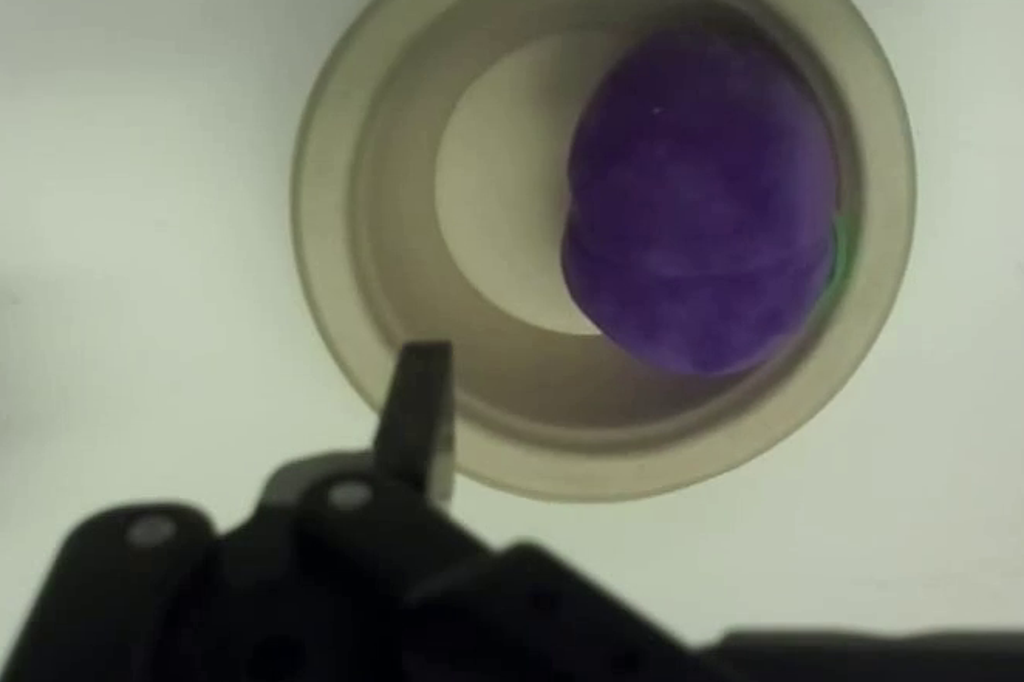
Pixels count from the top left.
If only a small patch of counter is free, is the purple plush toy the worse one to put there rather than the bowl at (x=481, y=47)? no
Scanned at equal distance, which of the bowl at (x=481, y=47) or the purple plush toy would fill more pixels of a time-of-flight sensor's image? the bowl
